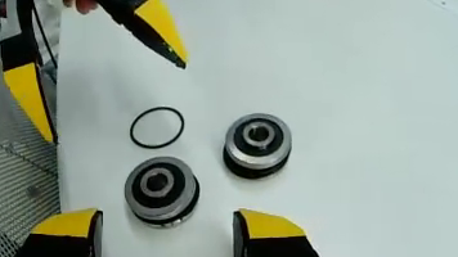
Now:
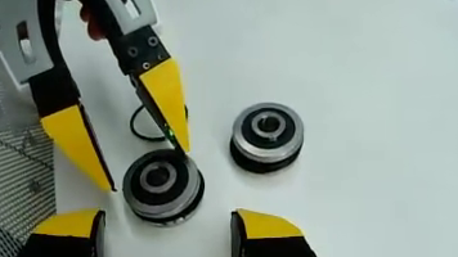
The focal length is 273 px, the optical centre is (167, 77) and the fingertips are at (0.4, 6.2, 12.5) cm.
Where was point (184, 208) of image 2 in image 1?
[181, 211]
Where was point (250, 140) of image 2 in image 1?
[241, 148]
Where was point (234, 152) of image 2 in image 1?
[227, 159]
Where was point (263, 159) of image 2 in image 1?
[253, 166]
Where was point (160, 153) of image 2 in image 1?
[158, 160]
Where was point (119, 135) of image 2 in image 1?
[119, 142]
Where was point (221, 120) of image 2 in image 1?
[215, 129]
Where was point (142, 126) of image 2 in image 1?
[141, 134]
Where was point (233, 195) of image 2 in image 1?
[227, 200]
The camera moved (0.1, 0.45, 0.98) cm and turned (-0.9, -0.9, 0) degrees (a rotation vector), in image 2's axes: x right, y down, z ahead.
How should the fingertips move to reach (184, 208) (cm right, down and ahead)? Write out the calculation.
In image 1: (181, 211)
Lens distortion: too large to triangulate
Depth by eye ≈ 12.4 cm
Right of the camera ≈ 0.8 cm
Down from the camera ≈ 6.5 cm
Offset = (right, down, depth) - fingertips = (0.8, 6.5, 12.4) - (0.4, 6.2, 12.5) = (0.4, 0.3, -0.1) cm
If I closed now, would that point be between the fingertips? yes
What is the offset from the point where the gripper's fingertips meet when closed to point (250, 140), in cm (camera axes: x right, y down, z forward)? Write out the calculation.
In image 1: (241, 148)
Lens distortion: small
Without the rotation = (241, 148) rotated by (0.9, 0.9, 0) degrees = (245, 144)
Parallax in x = 245 - 250 = -5 px, too small to triangulate
Depth by eye ≈ 14.3 cm
Right of the camera ≈ 4.6 cm
Down from the camera ≈ 3.5 cm
Offset = (right, down, depth) - fingertips = (4.6, 3.5, 14.3) - (0.4, 6.2, 12.5) = (4.2, -2.7, 1.8) cm
If I closed now, would that point be between the fingertips? no
